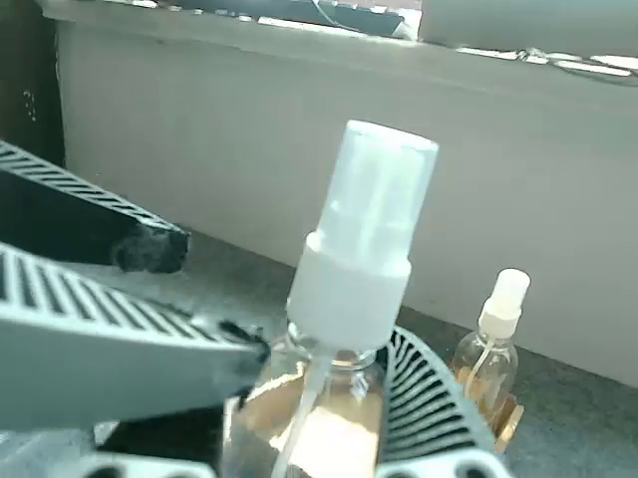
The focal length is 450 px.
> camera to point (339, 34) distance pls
0.431 meters, roughly.
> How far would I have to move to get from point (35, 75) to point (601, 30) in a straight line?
That's roughly 0.674 meters.
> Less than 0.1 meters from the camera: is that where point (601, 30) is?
no
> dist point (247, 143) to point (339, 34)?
Close to 0.179 meters.
